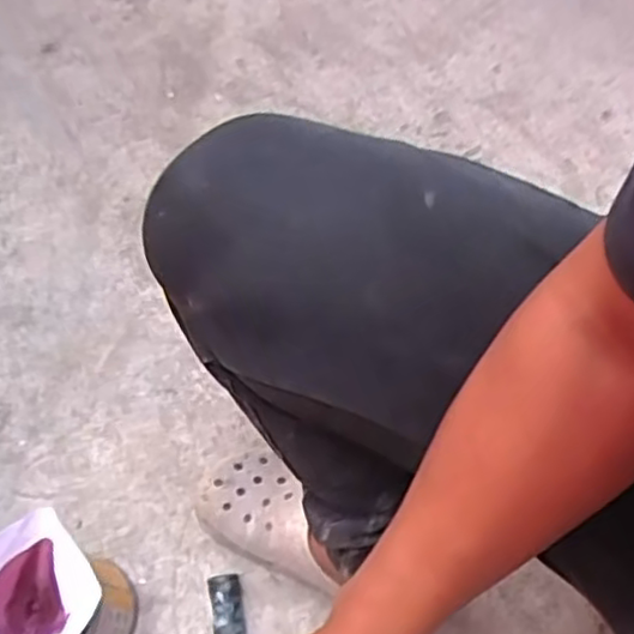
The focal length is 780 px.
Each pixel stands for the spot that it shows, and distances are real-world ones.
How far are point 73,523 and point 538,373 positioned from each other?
1.813ft

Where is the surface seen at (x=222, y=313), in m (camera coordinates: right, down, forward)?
(-0.048, -0.001, 0.397)

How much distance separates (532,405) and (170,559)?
487 mm

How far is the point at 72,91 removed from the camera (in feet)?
3.167

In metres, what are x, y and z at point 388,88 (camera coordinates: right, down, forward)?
(0.087, -0.274, 0.955)

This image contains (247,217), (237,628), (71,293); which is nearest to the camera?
(247,217)

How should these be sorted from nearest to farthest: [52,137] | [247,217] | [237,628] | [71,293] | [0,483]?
[247,217] → [237,628] → [0,483] → [71,293] → [52,137]

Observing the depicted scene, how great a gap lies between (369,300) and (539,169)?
580 mm

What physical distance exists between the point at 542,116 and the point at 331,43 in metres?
0.273

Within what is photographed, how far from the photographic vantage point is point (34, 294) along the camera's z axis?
2.820 feet

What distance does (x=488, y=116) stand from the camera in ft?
3.034

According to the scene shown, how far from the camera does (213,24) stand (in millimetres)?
1010

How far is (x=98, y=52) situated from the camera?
3.240 ft

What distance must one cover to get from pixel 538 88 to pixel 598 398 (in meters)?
0.697

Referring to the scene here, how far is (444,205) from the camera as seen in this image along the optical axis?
0.395m

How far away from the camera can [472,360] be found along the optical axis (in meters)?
0.401

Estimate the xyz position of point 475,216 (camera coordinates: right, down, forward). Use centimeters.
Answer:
(8.0, -5.0, 39.7)

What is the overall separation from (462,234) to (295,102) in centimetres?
60.3

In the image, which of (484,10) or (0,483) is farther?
(484,10)

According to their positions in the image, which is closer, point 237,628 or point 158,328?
point 237,628

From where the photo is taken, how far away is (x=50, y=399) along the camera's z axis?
0.806 metres

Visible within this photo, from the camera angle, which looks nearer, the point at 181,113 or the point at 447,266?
the point at 447,266

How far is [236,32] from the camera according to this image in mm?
993
